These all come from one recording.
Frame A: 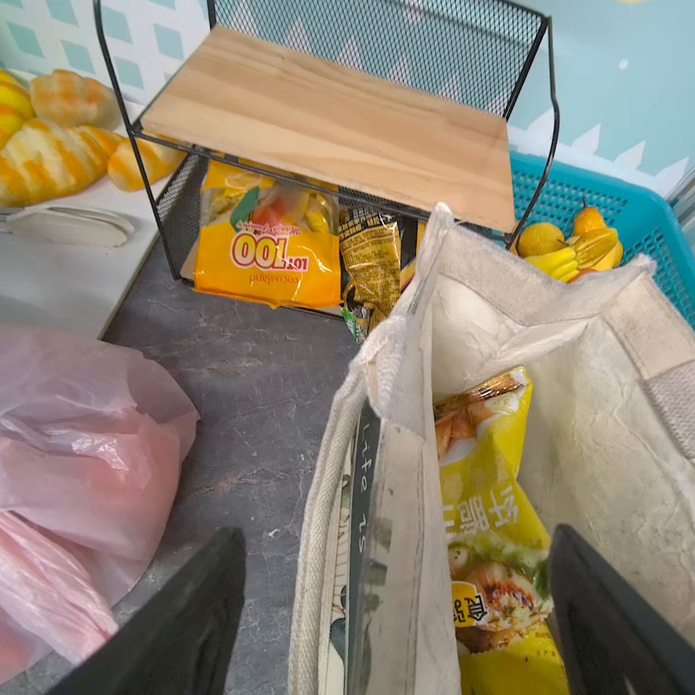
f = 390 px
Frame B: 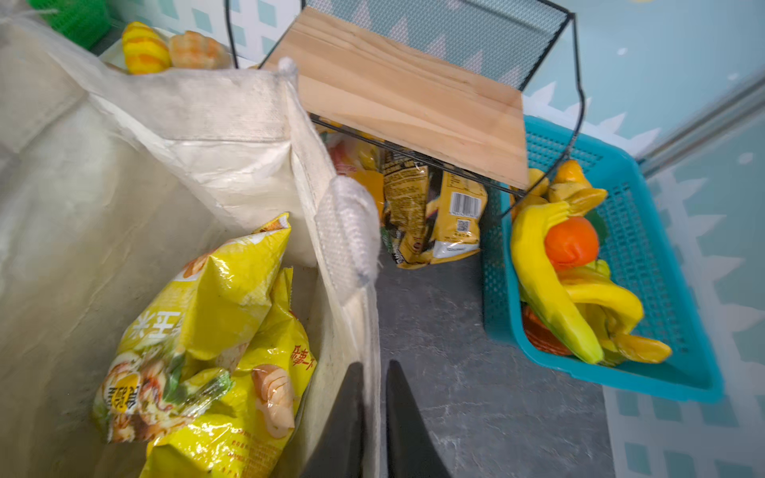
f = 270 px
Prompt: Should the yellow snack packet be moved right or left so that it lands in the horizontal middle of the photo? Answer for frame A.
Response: left

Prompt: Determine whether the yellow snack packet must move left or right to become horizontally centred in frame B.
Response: right

